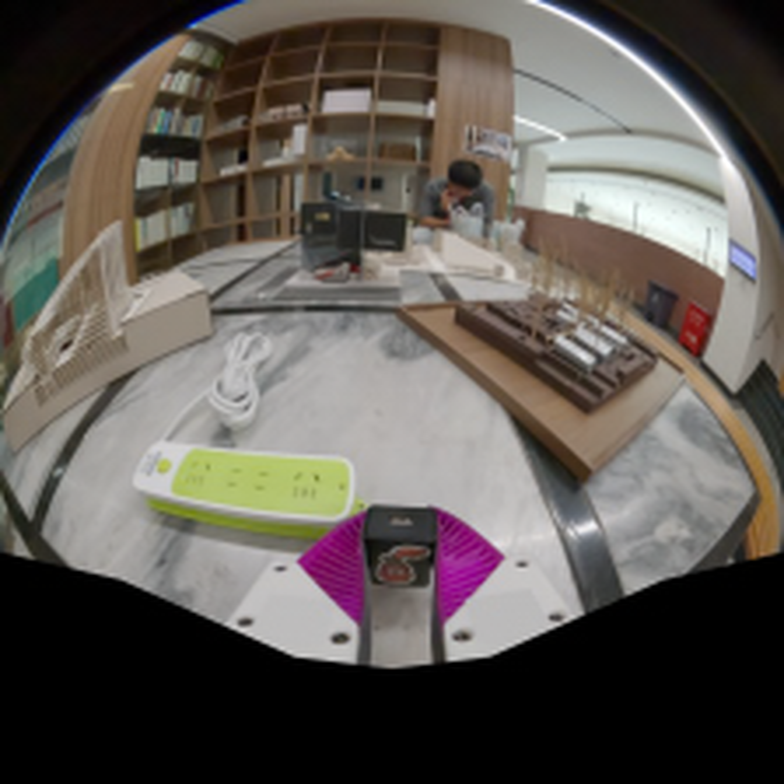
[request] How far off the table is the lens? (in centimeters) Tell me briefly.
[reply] The camera is at 21.0 cm.
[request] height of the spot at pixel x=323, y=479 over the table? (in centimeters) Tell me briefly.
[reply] It's 3.0 cm up.
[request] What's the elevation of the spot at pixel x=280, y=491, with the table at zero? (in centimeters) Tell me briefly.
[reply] It's 3.0 cm up.
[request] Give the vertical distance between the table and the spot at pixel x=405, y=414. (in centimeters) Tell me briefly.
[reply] It's 0.0 cm up.
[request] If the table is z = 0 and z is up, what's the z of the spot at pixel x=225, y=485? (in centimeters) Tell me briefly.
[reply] It's 3.0 cm up.
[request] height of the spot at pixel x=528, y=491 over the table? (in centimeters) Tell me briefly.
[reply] Its height is 0.0 cm.
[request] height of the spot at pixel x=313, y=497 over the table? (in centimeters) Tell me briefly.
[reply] Its height is 3.0 cm.
